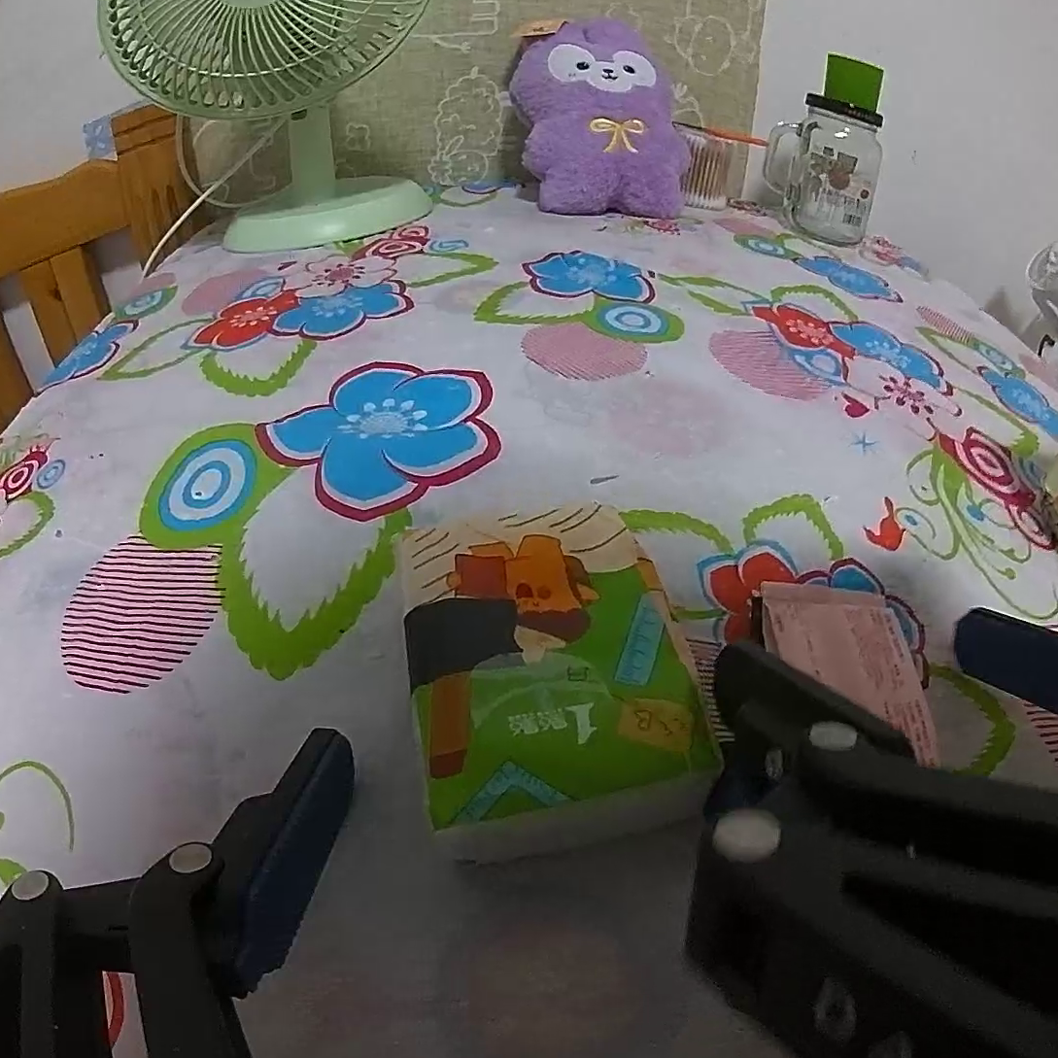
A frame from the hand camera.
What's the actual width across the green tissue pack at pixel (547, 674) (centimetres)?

About 5.6 cm

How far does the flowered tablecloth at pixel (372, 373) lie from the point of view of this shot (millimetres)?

About 228 mm

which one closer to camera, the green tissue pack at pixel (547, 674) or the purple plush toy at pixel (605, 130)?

The green tissue pack

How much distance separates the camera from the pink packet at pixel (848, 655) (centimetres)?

About 13.0 cm

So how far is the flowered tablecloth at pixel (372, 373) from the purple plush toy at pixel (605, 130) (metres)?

About 0.321 m

